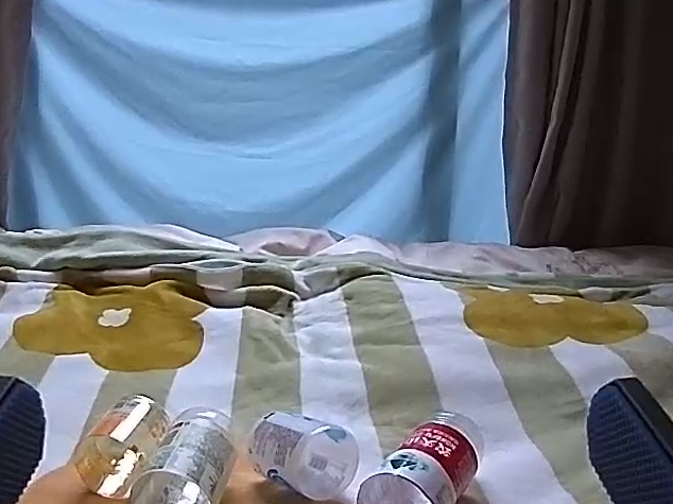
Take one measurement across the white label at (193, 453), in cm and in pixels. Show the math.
Real size ~ 5.5 cm
Edge pixels: (164, 440), (230, 471)
Apparent size = sqrt((230 - 164)**2 + (471 - 440)**2) = 73 px
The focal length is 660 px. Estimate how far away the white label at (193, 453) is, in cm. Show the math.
Depth = focal length * real size / apparent size = 660 * 5.5 / 73 = 49.7 cm
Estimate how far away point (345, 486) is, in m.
0.48
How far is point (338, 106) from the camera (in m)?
1.39
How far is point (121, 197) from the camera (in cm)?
139.1
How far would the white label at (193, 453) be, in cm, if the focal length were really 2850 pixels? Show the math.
Depth = focal length * real size / apparent size = 2850 * 5.5 / 73 = 214.7 cm
